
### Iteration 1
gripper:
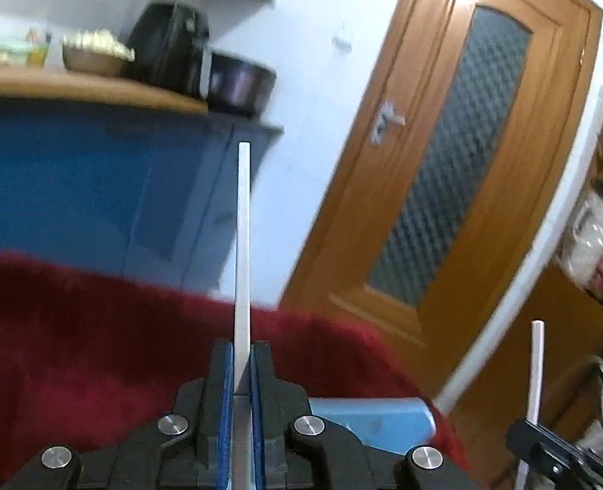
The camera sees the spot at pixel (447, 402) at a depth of 1.51 m.
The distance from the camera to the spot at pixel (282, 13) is 1.37 m.

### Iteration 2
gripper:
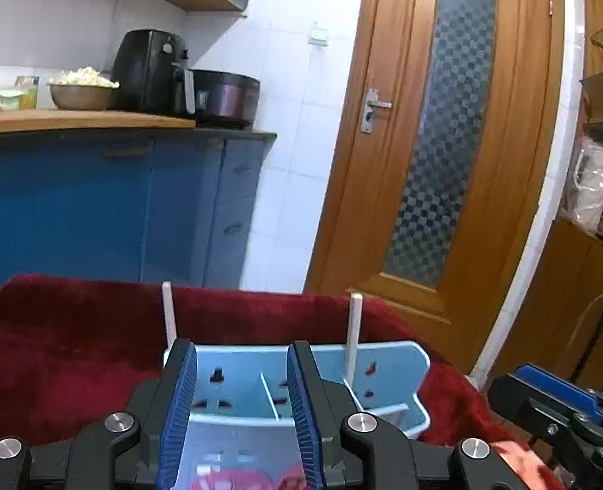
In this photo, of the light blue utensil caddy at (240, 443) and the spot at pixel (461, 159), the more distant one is the spot at pixel (461, 159).
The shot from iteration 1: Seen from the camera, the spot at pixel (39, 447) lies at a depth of 0.20 m.
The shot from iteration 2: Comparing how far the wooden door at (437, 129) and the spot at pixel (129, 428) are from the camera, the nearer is the spot at pixel (129, 428).
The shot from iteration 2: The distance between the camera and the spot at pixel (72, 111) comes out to 0.74 m.
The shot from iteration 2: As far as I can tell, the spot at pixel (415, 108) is 1.37 m from the camera.
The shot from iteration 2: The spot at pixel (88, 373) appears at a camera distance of 0.30 m.
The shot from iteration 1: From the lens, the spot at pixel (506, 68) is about 1.22 m away.
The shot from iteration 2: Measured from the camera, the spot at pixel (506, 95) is 1.25 m away.
